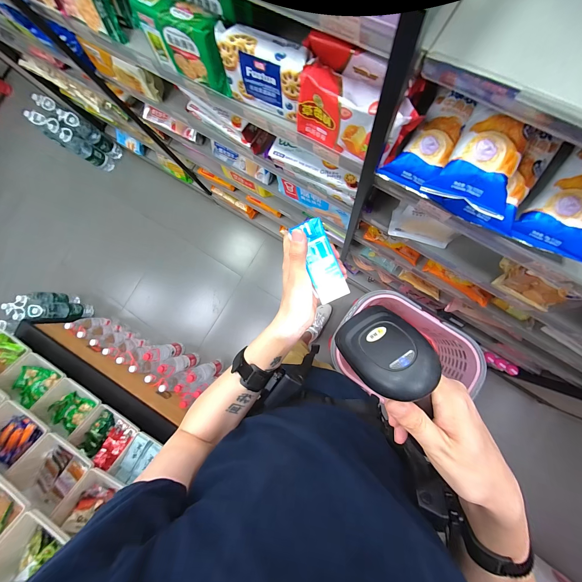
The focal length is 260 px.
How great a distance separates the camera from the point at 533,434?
147.0 centimetres

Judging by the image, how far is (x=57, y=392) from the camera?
113.0 cm

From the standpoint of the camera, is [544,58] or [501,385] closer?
[544,58]

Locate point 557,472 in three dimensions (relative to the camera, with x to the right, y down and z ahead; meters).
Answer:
(1.463, 0.999, 1.408)

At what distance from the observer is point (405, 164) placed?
1.291 ft

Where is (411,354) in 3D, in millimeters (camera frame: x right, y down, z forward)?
(103, 54, 219)

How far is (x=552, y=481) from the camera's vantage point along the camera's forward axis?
4.697 feet

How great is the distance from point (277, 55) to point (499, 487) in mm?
578

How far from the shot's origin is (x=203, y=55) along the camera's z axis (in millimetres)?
436

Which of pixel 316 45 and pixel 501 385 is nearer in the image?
pixel 316 45

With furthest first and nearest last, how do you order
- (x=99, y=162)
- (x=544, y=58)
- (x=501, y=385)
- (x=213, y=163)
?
(x=99, y=162) → (x=501, y=385) → (x=213, y=163) → (x=544, y=58)

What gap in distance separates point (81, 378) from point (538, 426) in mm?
2379

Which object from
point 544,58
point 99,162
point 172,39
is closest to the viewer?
point 544,58

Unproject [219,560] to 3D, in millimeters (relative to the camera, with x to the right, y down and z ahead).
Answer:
(-50, 189, 180)

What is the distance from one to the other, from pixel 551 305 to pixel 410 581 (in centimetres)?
58.7

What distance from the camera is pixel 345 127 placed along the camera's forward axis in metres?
0.40

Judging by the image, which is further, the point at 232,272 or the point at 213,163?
the point at 232,272

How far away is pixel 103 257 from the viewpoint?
5.934ft

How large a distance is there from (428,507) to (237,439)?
23.9 cm

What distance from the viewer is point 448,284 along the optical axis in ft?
2.36

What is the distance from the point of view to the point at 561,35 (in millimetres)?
271

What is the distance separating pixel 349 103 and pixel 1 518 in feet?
4.74

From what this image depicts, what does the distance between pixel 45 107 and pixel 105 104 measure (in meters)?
0.79
